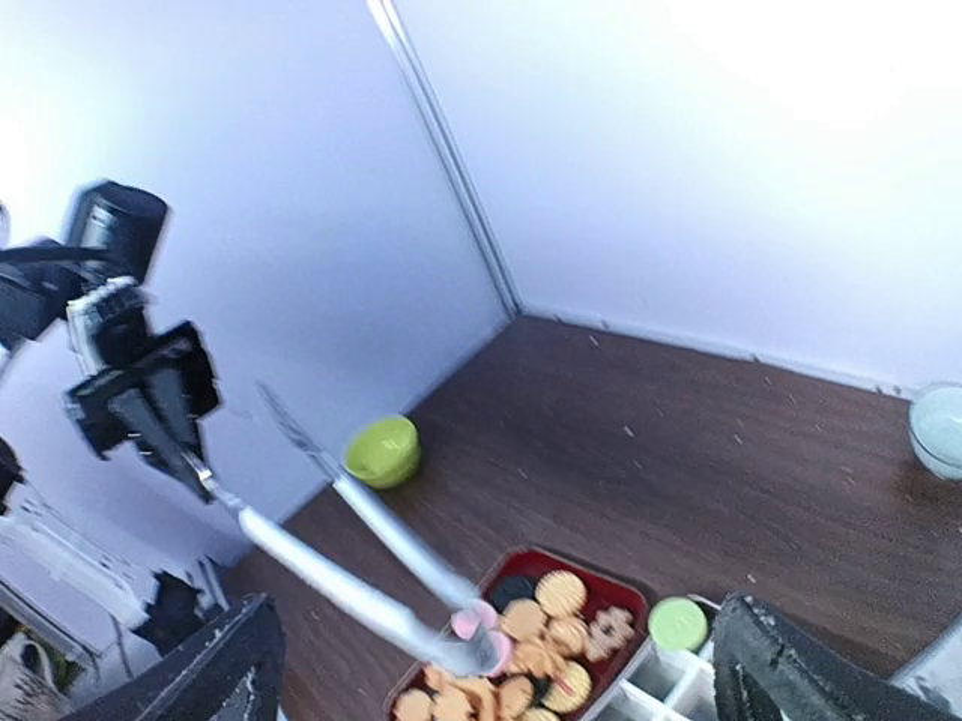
Question: Do you need to move left to be aligned with the tan cookie at (562,594)?
Answer: No.

Question: camera to the tan cookie at (562,594) distance pls
Answer: Approximately 17.8 inches.

Question: How close are the fingertips to the red tray at (522,562), distance-wise?
Answer: Approximately 17.5 inches.

